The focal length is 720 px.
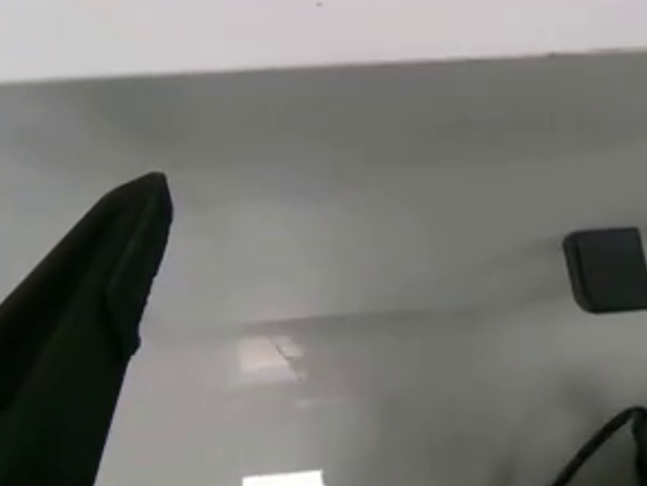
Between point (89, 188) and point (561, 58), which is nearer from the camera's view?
point (561, 58)

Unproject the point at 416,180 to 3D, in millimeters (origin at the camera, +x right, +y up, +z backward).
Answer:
(20, 14, -156)

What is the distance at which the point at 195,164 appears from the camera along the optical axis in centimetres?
14.1

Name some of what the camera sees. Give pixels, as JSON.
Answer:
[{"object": "handle", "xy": [608, 272]}]

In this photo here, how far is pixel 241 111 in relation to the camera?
12.1cm

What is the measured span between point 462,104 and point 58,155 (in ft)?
0.239

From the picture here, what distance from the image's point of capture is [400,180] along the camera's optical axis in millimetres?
155

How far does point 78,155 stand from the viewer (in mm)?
133

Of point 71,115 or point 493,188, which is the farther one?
point 493,188

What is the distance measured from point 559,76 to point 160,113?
0.066 meters

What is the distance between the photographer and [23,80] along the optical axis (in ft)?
0.358

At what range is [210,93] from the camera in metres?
0.115

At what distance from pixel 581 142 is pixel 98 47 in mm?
91

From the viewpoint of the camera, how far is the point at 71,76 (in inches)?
4.30

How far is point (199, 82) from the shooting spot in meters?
0.112

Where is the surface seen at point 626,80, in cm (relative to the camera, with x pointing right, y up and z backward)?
(5.1, 2.7, -11.6)

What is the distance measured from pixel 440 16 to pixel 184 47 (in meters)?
0.039
